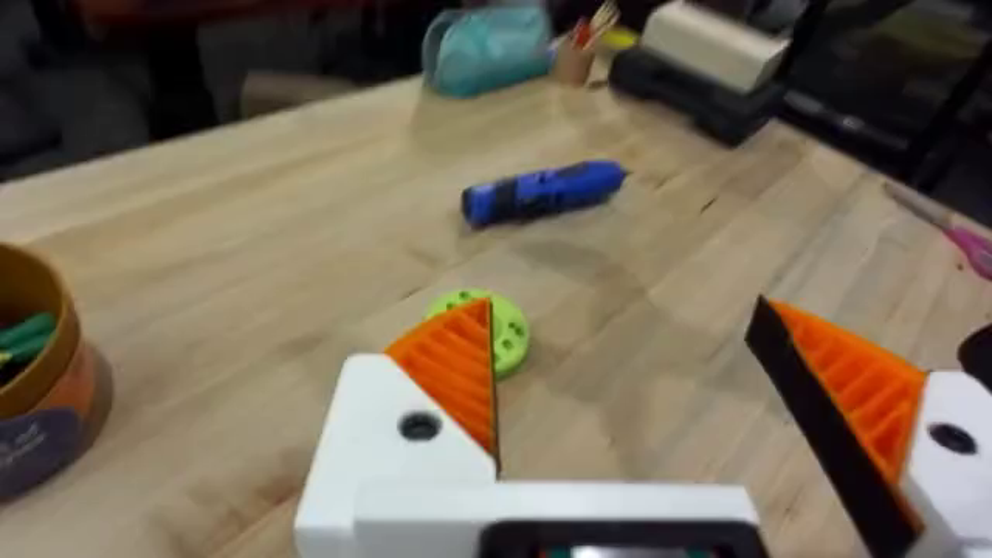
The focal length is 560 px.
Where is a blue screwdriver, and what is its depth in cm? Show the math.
Position in the image: (524, 196)
Edges: (540, 170), (549, 213)
Size in pixels = sqrt((549 - 540)^2 + (213 - 170)^2) = 44 px
Physical size: about 4.7 cm
Depth = focal length * physical size / size in pixels = 560 * 4.7 / 44 = 59.8 cm
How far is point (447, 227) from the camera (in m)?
0.587
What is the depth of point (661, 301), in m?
0.566
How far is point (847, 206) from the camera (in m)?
0.774
